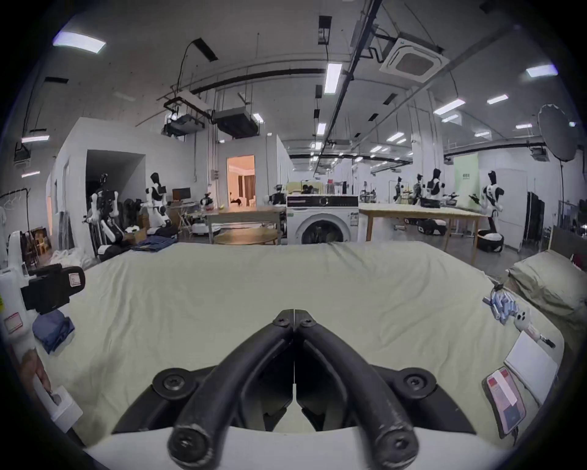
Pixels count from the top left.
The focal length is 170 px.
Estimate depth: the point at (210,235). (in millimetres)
1781mm.
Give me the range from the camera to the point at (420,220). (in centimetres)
354.6cm.
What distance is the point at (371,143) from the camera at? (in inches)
278.8in.
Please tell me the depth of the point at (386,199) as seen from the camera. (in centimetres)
686.5cm.
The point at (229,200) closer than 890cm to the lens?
Yes.
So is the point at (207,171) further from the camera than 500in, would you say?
No.
